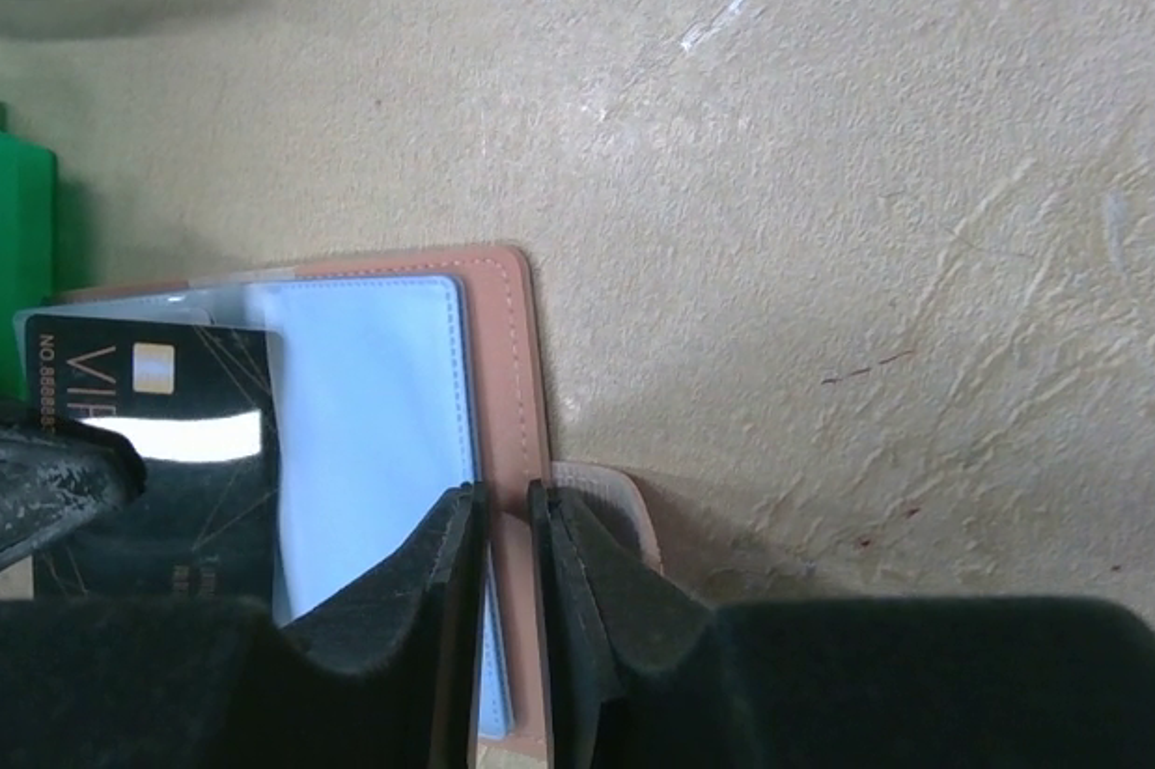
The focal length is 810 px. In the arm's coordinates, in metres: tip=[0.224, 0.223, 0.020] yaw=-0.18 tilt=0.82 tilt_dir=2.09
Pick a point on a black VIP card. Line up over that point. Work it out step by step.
Black VIP card: pixel (159, 381)
Where the gripper would land: (534, 464)
Gap right in the picture ≈ -0.083 m
Gap up in the picture ≈ 0.009 m
Picture right, in the arm's axes = (cos(yaw), sin(yaw)) = (cos(-0.18), sin(-0.18)) = (0.984, -0.179)
Picture up, in the arm's axes = (-sin(yaw), cos(yaw)) = (0.179, 0.984)
Move = gap right * picture right + gap up * picture up = -0.083 * (0.984, -0.179) + 0.009 * (0.179, 0.984) = (-0.080, 0.024) m
New position = tip + move = (0.224, 0.223) + (-0.080, 0.024) = (0.144, 0.247) m
Length of the move = sqrt((-0.080)^2 + 0.024^2) = 0.084 m
Lined up before moving (within 0.02 m)? 0.084 >= 0.02, so no
